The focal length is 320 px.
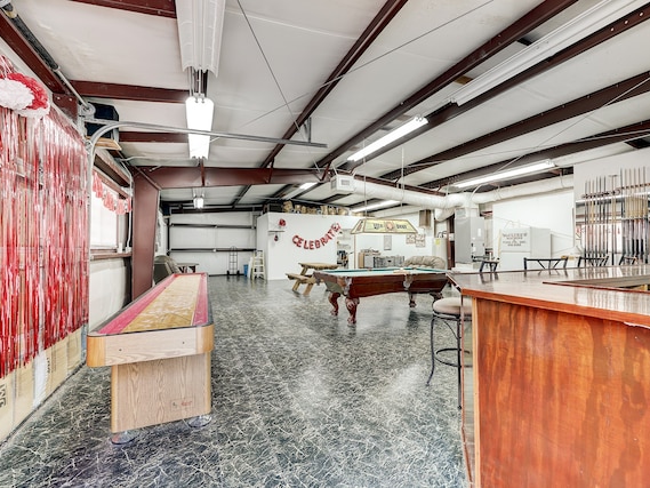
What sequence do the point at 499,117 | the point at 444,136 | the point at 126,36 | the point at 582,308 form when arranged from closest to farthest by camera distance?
1. the point at 582,308
2. the point at 126,36
3. the point at 499,117
4. the point at 444,136

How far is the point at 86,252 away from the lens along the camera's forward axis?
10.9ft

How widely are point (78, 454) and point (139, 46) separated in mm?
3013

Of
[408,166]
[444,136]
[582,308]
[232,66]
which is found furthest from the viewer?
[408,166]

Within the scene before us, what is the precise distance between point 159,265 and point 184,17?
20.3ft

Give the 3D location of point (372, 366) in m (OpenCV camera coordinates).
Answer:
(0.50, 1.26, 3.26)

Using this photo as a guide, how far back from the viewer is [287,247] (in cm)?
1179

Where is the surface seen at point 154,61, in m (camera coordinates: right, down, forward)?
(-1.54, -1.65, 2.88)

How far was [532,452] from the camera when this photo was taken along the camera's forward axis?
4.16 ft

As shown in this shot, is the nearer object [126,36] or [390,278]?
[126,36]

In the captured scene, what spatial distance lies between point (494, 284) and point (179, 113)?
408cm

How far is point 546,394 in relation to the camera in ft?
4.01

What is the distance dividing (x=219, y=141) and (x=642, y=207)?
6930 millimetres

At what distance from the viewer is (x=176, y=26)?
2.46 m

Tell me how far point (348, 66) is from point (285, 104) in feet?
4.15

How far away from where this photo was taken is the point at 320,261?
40.5ft

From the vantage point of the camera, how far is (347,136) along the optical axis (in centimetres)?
540

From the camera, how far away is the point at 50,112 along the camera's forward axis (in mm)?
2517

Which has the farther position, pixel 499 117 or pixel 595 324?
pixel 499 117

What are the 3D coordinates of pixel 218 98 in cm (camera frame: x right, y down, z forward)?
(-128, -175, 384)

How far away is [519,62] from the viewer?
2.69 m

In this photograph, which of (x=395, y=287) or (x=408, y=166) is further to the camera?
(x=408, y=166)

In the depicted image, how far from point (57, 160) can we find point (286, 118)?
2.73m
